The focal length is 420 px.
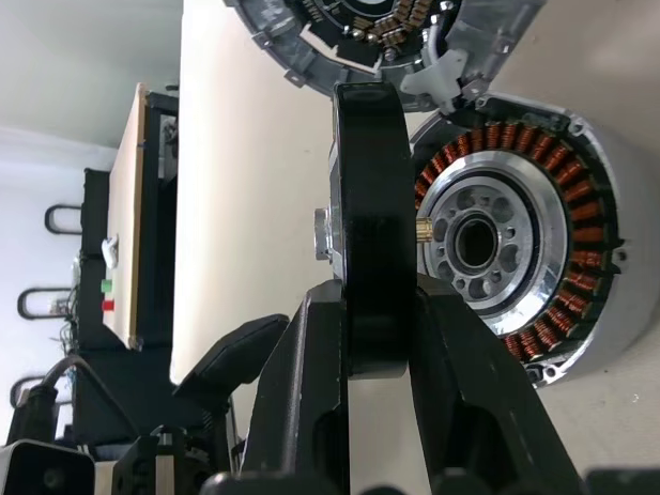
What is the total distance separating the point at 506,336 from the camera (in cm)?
13.0

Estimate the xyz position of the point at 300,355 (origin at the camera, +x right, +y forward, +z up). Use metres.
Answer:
(-0.005, 0.070, -0.018)

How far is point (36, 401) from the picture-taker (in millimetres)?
181

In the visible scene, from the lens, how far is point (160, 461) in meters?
0.17

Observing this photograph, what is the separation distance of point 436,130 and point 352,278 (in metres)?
0.09

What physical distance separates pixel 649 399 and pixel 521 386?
0.07m

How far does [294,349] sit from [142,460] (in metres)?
0.14

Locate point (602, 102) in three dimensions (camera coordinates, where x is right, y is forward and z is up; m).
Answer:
(0.081, 0.124, 0.043)

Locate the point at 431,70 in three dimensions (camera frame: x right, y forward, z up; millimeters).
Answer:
(31, 126, 54)

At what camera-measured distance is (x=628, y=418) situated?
11.4 centimetres

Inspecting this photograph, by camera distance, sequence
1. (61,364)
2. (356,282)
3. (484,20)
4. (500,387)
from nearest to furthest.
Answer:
1. (500,387)
2. (356,282)
3. (484,20)
4. (61,364)

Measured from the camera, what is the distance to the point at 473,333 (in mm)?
72

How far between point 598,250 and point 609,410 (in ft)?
0.15

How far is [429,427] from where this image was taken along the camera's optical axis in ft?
0.24

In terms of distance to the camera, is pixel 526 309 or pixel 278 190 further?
pixel 278 190

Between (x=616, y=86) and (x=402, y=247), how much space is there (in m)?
0.09

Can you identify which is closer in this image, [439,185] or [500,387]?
[500,387]

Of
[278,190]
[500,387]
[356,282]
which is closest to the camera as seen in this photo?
[500,387]

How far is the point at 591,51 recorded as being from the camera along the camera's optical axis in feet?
0.42

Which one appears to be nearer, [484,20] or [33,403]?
[484,20]

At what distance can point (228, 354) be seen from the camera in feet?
0.63

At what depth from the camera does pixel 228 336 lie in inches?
7.82

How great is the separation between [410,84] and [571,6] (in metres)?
0.06
